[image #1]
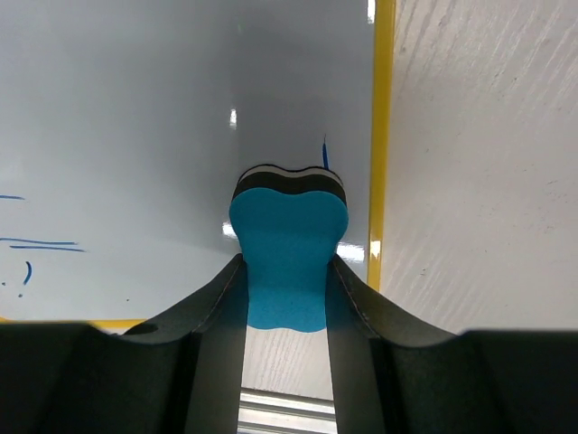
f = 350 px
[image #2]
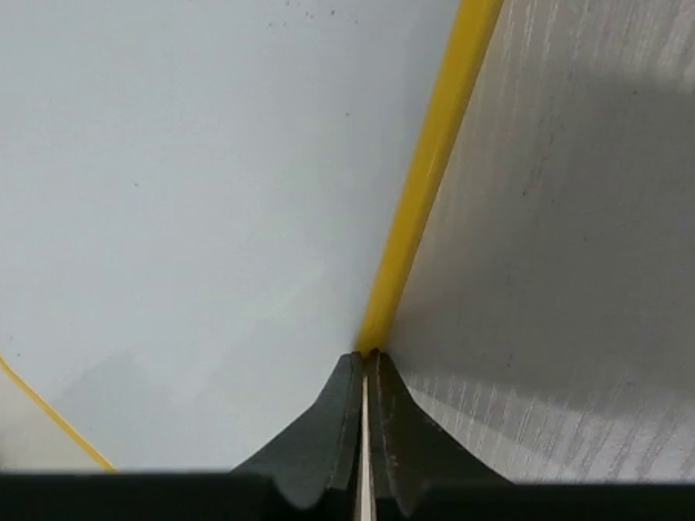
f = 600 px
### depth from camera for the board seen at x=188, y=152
6.5 in

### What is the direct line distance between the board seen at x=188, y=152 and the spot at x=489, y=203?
3.4 in

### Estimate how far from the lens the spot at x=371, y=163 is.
5.1 in

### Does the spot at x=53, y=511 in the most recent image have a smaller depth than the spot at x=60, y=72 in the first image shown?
yes

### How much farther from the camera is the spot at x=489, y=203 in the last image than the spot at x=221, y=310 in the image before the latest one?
1.1 in

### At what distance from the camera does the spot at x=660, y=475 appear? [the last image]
4.5 in

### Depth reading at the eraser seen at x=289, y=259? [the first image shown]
5.2 in

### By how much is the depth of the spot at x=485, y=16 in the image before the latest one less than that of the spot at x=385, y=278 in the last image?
1.5 in

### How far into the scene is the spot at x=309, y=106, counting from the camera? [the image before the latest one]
4.6 in

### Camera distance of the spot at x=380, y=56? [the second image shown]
4.7 in

